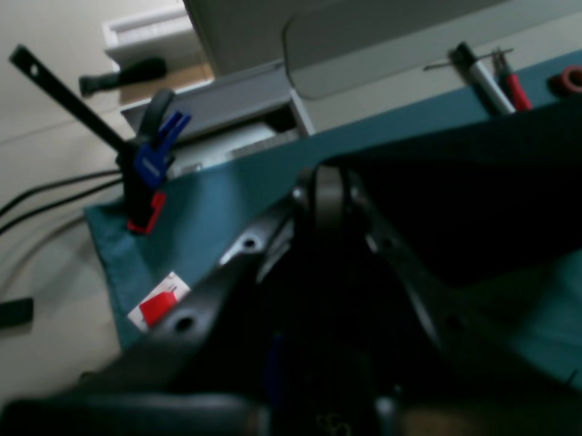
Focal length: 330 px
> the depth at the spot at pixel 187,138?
About 496 millimetres.
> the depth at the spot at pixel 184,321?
About 69 millimetres.
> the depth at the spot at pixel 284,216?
About 102 millimetres.
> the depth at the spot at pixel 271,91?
About 485 millimetres.
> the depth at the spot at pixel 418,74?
About 495 millimetres.
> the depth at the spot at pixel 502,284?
About 387 millimetres.
